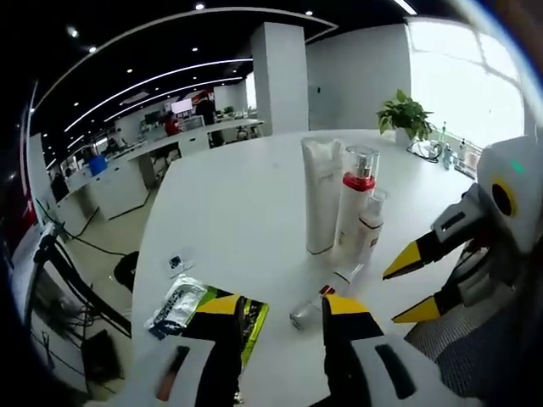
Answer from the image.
the spot at column 151, row 172 range from camera:
2519 millimetres
the spot at column 300, row 316 depth estimate:
176 millimetres
the spot at column 394, row 330 distance to camera:
158 millimetres
direct distance the spot at column 394, row 155–the spot at column 394, row 330:
825 millimetres
farther object (the spot at column 394, row 155 | the spot at column 366, row 206):
the spot at column 394, row 155
